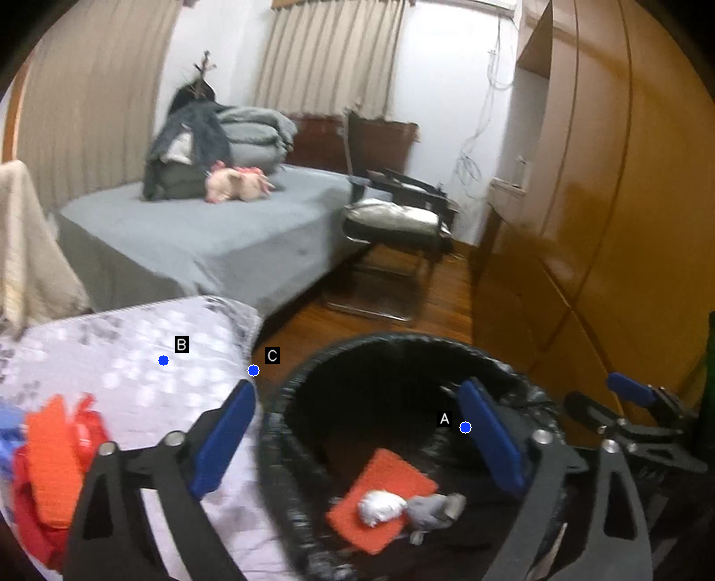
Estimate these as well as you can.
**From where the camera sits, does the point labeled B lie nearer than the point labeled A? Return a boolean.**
True

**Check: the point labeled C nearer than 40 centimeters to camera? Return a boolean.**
False

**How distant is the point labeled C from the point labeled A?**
76.2 centimeters

